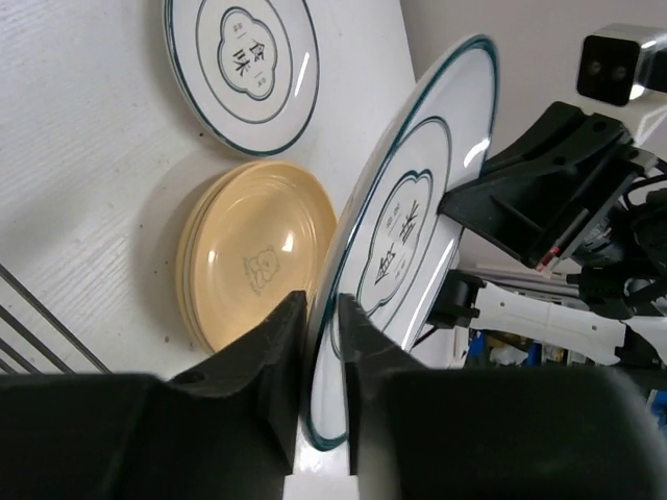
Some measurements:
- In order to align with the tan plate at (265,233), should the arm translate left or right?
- Left.
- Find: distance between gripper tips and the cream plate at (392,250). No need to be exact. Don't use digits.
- Six centimetres.
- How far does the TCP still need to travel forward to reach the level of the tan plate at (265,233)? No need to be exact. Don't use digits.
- Nineteen centimetres.
